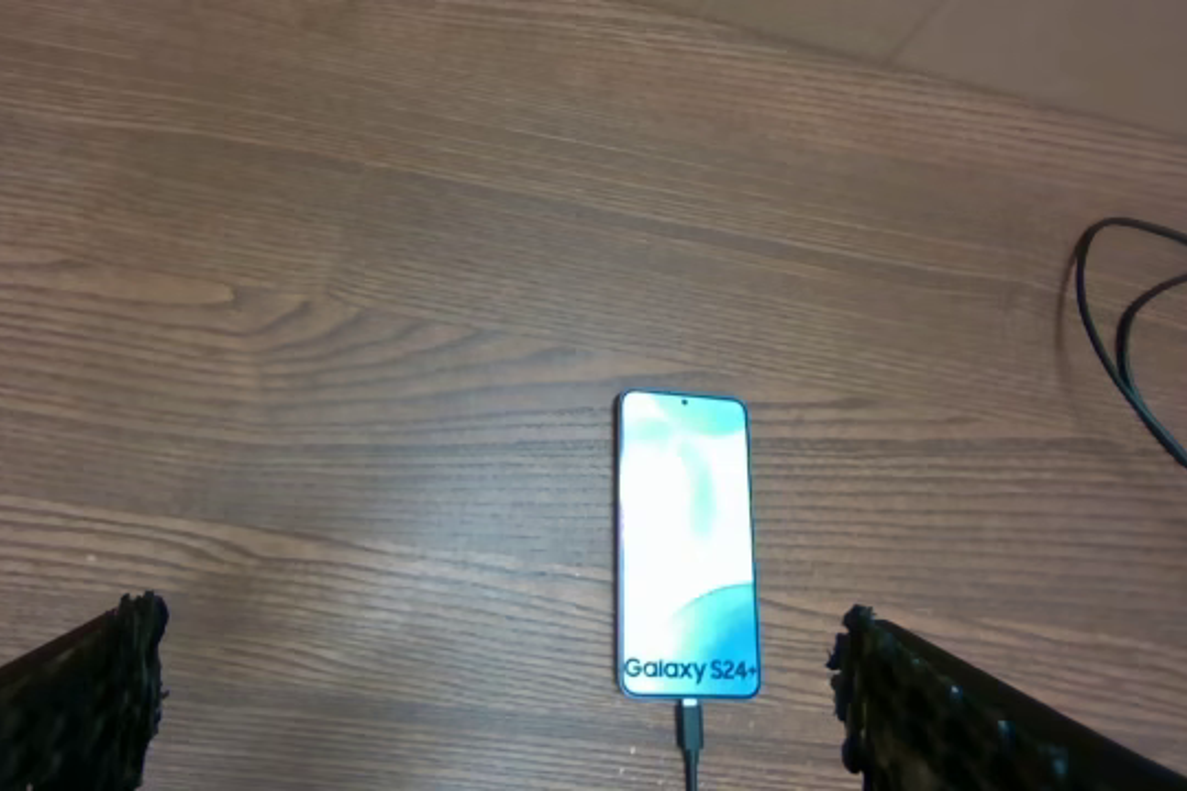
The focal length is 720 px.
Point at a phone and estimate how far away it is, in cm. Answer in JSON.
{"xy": [689, 600], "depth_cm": 36.5}
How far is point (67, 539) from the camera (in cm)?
32.9
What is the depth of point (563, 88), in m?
0.450
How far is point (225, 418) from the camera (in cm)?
35.7
